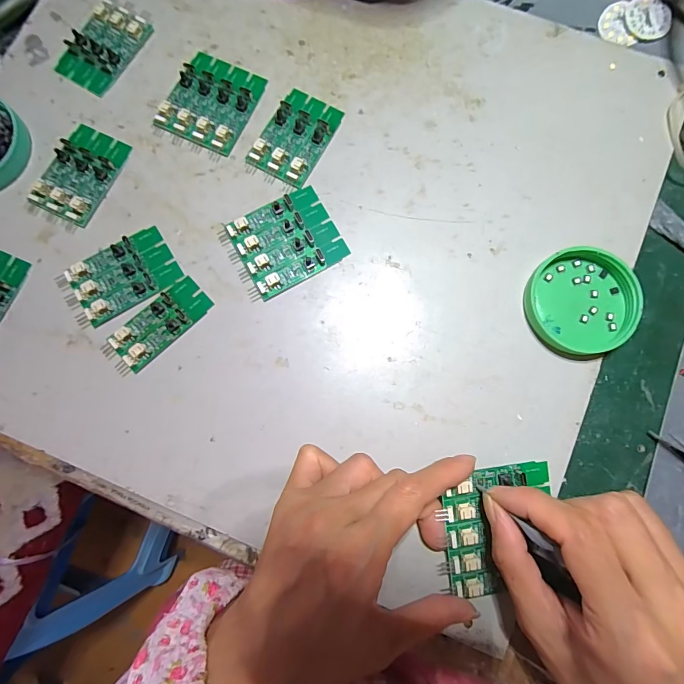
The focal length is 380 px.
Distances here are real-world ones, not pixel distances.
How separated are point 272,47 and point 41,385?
0.27 metres

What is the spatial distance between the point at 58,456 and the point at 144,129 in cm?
21.5

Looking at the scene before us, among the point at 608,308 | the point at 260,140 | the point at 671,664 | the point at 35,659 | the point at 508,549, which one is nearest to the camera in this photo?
the point at 671,664

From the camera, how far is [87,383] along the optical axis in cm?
23.4

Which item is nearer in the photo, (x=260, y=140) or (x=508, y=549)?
(x=508, y=549)

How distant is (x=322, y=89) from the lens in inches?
10.50

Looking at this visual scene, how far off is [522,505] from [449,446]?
0.05 metres

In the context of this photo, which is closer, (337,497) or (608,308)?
(337,497)

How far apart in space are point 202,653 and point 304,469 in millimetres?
91

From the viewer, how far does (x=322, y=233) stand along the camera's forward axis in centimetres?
24.7

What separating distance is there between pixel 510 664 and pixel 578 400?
0.15 m

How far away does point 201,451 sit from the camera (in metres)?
0.23

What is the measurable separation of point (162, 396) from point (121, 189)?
140mm

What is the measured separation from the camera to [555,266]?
23.5 cm

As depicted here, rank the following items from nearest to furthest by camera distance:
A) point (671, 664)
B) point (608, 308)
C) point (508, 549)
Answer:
1. point (671, 664)
2. point (508, 549)
3. point (608, 308)

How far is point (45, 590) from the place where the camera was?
0.48 metres

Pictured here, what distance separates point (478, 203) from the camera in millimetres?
249

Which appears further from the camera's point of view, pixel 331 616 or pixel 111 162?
pixel 111 162

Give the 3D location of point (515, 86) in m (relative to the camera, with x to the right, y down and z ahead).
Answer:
(0.119, -0.174, 0.261)

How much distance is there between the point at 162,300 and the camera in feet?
0.78

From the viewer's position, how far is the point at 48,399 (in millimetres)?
234

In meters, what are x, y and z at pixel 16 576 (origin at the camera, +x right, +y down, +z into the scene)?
(-0.367, 0.266, 0.436)

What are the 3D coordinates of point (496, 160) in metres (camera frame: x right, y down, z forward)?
(0.103, -0.120, 0.253)
